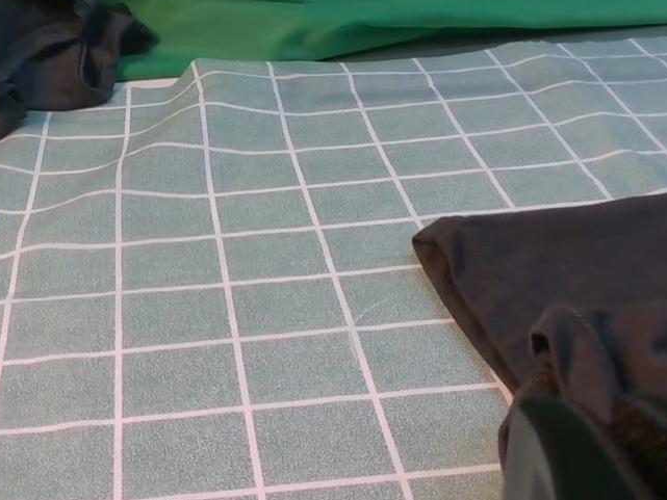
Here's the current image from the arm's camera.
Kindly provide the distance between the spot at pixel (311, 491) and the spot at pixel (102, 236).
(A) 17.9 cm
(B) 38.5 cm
A
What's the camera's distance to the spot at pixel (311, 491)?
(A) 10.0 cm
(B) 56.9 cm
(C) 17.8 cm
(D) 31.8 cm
D
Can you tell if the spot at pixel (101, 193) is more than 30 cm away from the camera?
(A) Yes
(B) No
A
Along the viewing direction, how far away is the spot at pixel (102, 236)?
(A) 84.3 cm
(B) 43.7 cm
B
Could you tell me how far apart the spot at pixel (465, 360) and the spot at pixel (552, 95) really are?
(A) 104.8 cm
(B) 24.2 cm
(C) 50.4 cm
B
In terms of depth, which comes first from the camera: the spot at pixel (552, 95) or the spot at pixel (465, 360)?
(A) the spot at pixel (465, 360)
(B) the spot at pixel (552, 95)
A
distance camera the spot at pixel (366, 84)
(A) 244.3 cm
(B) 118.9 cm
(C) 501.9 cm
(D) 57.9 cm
D
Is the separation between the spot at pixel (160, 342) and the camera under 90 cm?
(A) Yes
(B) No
A
